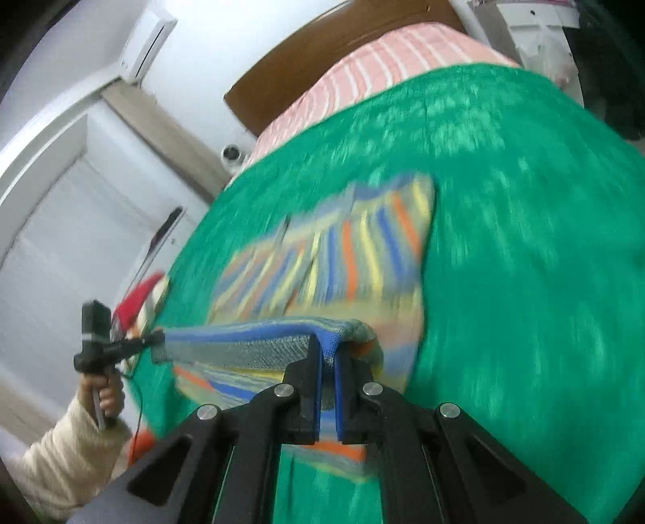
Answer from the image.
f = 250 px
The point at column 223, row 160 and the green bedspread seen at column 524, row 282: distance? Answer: 95.1 inches
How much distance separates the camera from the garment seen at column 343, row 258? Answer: 11.8 inches
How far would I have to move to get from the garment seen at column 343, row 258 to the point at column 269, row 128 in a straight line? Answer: 68.6 inches
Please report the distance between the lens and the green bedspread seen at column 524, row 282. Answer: 6.0 inches
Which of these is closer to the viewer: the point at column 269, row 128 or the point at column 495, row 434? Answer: the point at column 495, row 434
